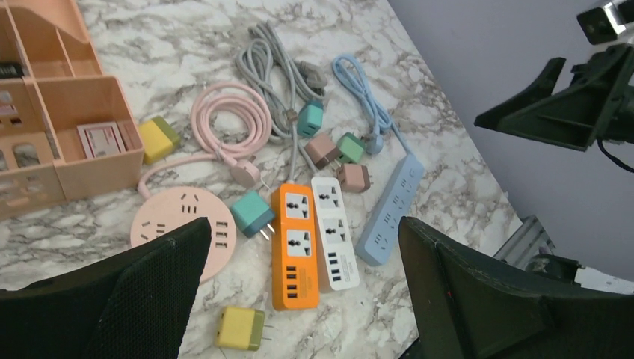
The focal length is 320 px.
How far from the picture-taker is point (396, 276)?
0.51m

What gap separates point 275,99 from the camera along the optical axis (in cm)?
49.5

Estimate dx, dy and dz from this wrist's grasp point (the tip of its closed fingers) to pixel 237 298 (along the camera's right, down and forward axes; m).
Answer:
(-0.089, 0.115, 0.228)

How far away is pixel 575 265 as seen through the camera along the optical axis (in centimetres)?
49.5

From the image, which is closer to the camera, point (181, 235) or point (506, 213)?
point (181, 235)

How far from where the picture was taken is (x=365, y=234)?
19.29 inches

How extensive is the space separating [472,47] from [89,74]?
2.543 feet

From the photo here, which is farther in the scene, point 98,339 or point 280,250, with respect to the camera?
point 280,250

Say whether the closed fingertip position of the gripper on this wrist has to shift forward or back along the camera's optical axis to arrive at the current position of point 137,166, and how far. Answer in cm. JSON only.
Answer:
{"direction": "forward", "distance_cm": 17.5}

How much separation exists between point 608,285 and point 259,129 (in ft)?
1.78

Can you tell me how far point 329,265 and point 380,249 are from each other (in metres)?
0.10

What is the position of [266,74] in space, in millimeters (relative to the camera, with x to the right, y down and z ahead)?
(-83, -169, 502)

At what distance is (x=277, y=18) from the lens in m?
0.60

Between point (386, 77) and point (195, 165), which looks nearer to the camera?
point (195, 165)

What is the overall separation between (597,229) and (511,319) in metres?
0.86

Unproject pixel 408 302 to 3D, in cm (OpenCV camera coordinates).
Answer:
(13.8, 18.5, 50.2)

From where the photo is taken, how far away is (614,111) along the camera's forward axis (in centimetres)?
32.9

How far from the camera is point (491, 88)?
768mm

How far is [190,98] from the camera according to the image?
445 millimetres

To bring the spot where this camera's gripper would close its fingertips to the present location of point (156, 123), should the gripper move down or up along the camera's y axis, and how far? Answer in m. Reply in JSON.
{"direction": "up", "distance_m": 0.090}

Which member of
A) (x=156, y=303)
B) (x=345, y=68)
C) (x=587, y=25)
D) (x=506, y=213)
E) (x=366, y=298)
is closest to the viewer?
(x=156, y=303)

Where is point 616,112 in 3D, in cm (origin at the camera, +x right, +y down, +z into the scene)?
(30.4, -7.3, 32.9)

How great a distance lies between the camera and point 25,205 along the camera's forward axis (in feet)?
0.97

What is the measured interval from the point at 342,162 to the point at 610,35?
1.167ft

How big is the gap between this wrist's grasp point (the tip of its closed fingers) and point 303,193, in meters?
0.29

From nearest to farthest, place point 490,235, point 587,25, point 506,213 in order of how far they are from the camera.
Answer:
1. point 587,25
2. point 490,235
3. point 506,213

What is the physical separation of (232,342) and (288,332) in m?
0.08
